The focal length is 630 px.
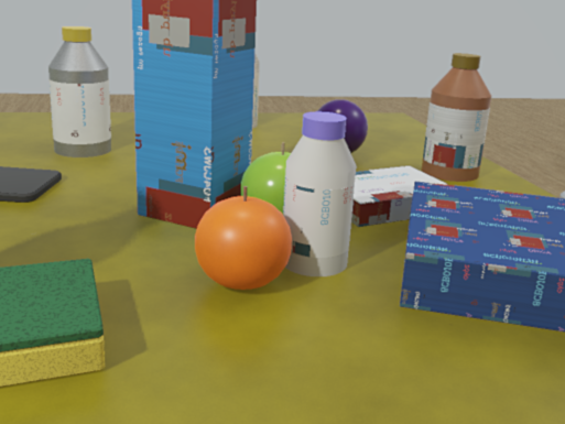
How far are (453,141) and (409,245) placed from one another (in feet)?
0.94

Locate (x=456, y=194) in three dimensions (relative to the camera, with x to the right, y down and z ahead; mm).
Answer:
(145, -15, 516)

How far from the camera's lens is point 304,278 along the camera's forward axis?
17.72 inches

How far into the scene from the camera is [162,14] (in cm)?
47.2

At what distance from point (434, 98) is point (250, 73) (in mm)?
239

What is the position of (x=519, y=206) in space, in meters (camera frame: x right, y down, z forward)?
(0.190, -0.004, 0.496)

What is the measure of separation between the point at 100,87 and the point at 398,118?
47.2cm

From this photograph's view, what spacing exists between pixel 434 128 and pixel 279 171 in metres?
0.25

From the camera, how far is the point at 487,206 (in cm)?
49.3

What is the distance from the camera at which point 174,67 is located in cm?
48.2

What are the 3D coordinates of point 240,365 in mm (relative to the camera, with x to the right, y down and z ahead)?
(-23, 84, 350)

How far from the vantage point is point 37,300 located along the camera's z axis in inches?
13.89

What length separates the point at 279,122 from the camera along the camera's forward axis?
0.89 meters

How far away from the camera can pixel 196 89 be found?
1.575 ft

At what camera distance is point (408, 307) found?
41.6cm

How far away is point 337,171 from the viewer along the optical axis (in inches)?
16.81
